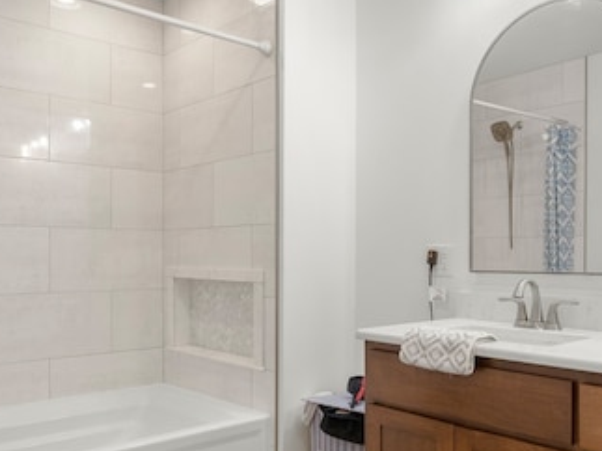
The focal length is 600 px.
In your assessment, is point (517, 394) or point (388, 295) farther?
point (388, 295)

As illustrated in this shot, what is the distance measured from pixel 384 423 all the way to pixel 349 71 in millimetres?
1687

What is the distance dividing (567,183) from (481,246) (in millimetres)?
387

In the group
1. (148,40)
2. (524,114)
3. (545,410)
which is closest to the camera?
(545,410)

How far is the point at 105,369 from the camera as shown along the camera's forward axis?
10.0ft

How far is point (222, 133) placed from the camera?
2987 mm

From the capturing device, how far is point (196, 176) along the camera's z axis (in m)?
3.14

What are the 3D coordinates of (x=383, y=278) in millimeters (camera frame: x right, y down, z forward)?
(368, 248, 2756)

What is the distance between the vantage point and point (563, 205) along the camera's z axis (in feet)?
7.18

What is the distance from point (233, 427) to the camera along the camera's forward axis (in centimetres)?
252

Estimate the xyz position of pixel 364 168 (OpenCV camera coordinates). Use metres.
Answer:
(0.29, -0.26, 2.89)

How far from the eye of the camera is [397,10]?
2786 millimetres

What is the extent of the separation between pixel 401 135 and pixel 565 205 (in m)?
0.81

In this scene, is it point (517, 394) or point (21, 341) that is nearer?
point (517, 394)

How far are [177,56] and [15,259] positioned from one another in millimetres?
1367

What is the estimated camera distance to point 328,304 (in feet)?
9.18

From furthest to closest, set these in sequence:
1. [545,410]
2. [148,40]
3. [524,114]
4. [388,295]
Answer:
[148,40] > [388,295] > [524,114] > [545,410]

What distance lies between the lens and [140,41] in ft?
10.9

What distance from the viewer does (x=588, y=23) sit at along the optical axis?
2.16m

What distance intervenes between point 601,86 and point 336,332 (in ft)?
4.79

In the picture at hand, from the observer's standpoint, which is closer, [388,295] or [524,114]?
[524,114]

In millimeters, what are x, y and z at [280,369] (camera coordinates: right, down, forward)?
(-94, 641, 2614)

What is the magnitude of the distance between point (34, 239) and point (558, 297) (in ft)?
7.60
